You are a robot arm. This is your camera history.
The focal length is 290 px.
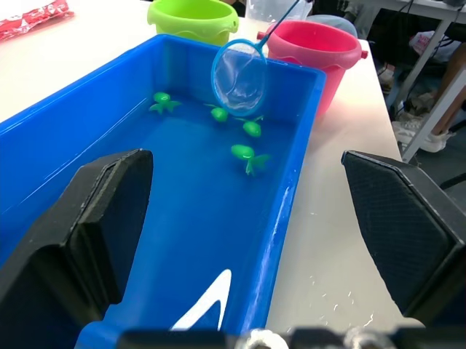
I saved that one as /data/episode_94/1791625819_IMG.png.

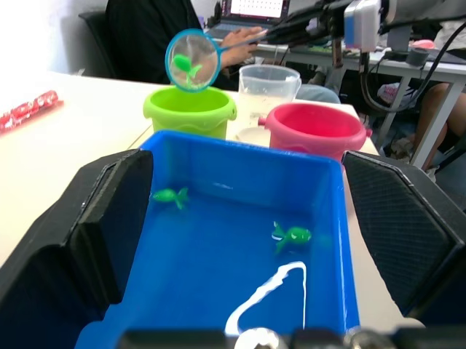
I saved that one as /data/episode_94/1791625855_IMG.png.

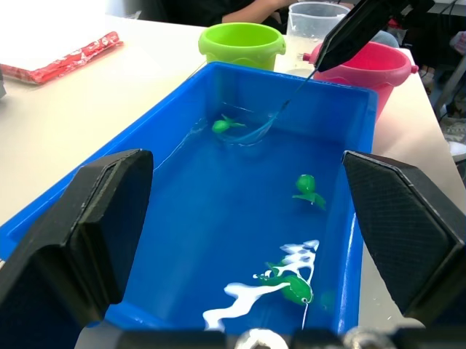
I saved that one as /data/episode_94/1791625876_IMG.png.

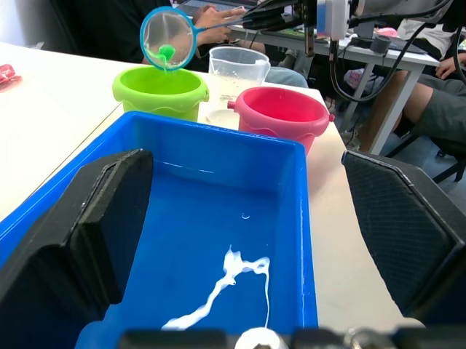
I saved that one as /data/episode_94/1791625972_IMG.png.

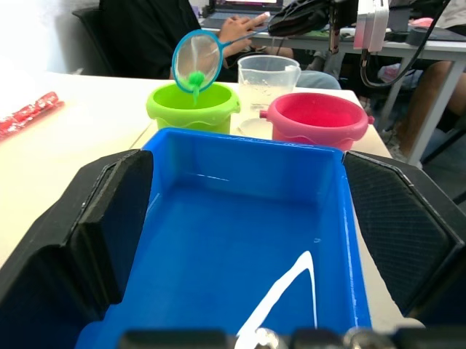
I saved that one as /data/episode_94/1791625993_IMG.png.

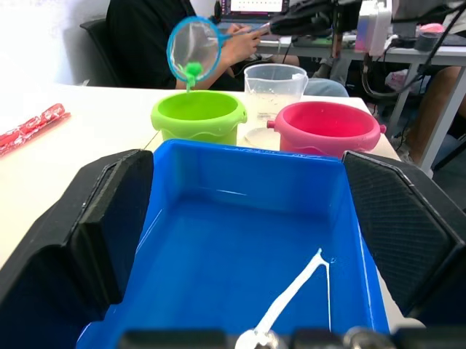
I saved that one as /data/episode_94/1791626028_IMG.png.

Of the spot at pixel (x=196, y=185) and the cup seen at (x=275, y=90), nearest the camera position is the spot at pixel (x=196, y=185).
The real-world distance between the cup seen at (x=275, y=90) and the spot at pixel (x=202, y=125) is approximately 6.0 inches.
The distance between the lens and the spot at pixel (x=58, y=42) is 32.1 inches.
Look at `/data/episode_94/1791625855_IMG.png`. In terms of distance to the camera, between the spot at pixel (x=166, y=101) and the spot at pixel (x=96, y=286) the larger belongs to the spot at pixel (x=166, y=101).
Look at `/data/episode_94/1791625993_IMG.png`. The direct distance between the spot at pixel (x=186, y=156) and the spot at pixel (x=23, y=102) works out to 14.9 inches.
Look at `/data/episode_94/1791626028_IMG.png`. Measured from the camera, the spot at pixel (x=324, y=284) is 9.0 inches away.
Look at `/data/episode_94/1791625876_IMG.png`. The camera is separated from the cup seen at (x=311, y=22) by 16.3 inches.
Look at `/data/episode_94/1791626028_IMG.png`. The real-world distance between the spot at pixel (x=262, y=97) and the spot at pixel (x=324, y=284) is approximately 11.0 inches.
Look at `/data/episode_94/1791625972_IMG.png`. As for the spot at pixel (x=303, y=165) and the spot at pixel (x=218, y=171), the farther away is the spot at pixel (x=218, y=171).
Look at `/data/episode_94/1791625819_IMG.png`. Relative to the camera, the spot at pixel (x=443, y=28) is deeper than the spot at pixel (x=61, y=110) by 46.9 inches.
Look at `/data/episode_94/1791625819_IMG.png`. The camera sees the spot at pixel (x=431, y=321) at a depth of 2.5 inches.
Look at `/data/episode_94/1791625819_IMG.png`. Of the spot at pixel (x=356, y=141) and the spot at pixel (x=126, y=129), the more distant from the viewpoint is the spot at pixel (x=356, y=141).
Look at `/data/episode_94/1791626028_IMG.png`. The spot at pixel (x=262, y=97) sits 16.5 inches from the camera.
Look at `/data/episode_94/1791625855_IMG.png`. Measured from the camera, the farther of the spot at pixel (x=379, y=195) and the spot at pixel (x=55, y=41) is the spot at pixel (x=55, y=41).
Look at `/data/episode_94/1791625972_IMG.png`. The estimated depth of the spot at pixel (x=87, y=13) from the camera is 34.0 inches.
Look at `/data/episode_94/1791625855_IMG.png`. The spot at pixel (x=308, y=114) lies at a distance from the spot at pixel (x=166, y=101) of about 7.4 inches.
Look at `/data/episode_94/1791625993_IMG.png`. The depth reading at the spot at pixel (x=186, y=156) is 12.4 inches.
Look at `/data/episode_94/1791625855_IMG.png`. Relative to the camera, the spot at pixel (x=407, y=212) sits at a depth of 2.6 inches.
